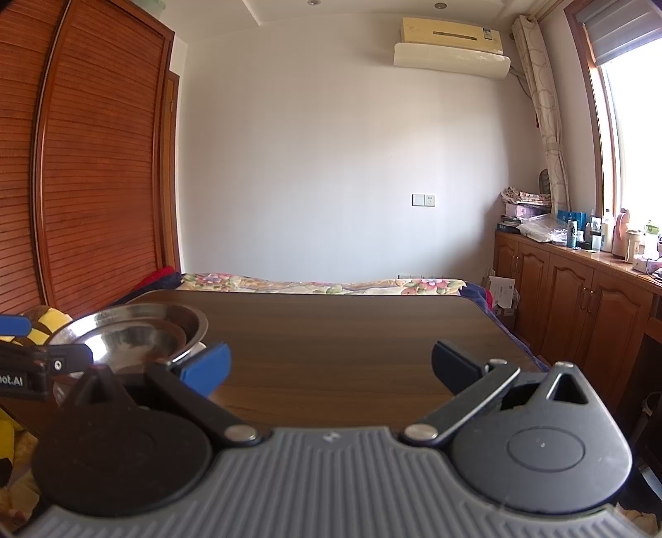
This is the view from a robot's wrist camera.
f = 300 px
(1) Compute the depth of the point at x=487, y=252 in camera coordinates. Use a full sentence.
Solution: From the viewpoint of this photo, the point at x=487, y=252 is 2.13 meters away.
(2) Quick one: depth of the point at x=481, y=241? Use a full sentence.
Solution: From the lens, the point at x=481, y=241 is about 2.12 meters away.
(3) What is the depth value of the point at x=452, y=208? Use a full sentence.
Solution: By my estimate, the point at x=452, y=208 is 2.09 meters from the camera.
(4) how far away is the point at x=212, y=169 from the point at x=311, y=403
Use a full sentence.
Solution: The estimated distance from the point at x=212, y=169 to the point at x=311, y=403 is 2.33 meters.
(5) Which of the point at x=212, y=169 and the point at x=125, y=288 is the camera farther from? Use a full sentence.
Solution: Comparing the point at x=212, y=169 with the point at x=125, y=288, the object at greater depth is the point at x=212, y=169.
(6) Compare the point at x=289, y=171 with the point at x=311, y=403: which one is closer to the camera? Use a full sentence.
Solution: Weighing the point at x=289, y=171 against the point at x=311, y=403 for camera distance, the nearer is the point at x=311, y=403.
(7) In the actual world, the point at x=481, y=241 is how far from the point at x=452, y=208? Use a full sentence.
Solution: As the crow flies, the point at x=481, y=241 to the point at x=452, y=208 is 0.34 meters.
